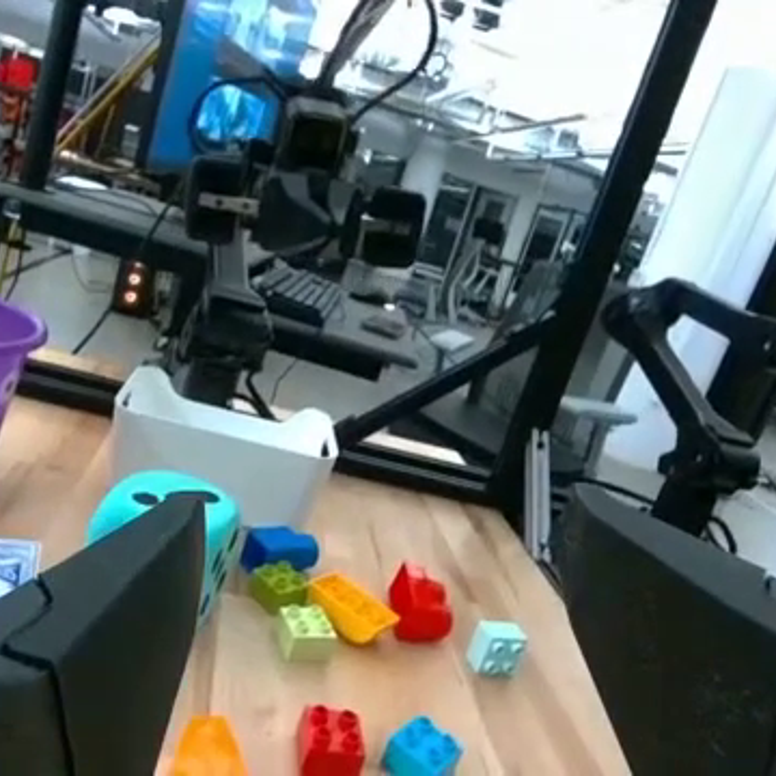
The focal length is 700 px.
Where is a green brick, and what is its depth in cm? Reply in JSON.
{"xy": [305, 632], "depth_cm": 45.6}
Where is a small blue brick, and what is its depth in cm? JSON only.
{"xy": [414, 744], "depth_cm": 38.5}
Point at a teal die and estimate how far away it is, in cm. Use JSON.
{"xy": [496, 639], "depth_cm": 49.9}
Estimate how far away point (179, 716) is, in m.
0.383
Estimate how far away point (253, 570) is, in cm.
51.7
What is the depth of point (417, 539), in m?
0.697
